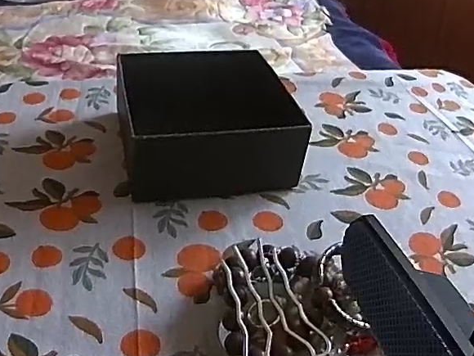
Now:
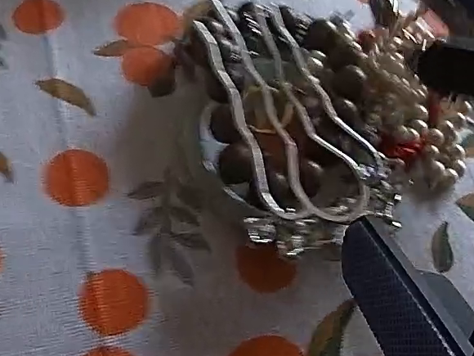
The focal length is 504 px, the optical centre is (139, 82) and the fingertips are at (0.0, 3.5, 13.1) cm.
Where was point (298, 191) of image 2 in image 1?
out of view
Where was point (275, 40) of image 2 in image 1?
[273, 272]
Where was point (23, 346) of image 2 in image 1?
out of view
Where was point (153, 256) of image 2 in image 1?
out of view
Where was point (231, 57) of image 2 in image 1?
[243, 282]
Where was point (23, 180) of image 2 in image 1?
[108, 342]
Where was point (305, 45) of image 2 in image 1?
[296, 274]
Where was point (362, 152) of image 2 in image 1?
[323, 341]
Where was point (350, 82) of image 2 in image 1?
[321, 298]
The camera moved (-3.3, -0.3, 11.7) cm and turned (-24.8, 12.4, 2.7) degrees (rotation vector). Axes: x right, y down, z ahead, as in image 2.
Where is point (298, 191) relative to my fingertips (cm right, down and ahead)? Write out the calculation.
Match in image 1: out of view, so can't triangulate
Depth by eye ≈ 14.4 cm
Right of the camera ≈ 4.8 cm
Down from the camera ≈ 3.3 cm
Offset = (right, down, depth) − fingertips = (4.8, 3.3, 14.4) − (0.0, 3.5, 13.1) = (4.8, -0.2, 1.3) cm
If I closed now, would that point be between the fingertips? maybe
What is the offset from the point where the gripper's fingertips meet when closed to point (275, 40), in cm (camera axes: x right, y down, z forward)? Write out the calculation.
Match in image 1: (273, 272)
Lens distortion: too large to triangulate
Depth by eye ≈ 18.6 cm
Right of the camera ≈ 5.2 cm
Down from the camera ≈ -1.6 cm
Offset = (right, down, depth) − fingertips = (5.2, -1.6, 18.6) − (0.0, 3.5, 13.1) = (5.2, -5.1, 5.5) cm
If I closed now, would that point be between the fingertips? no
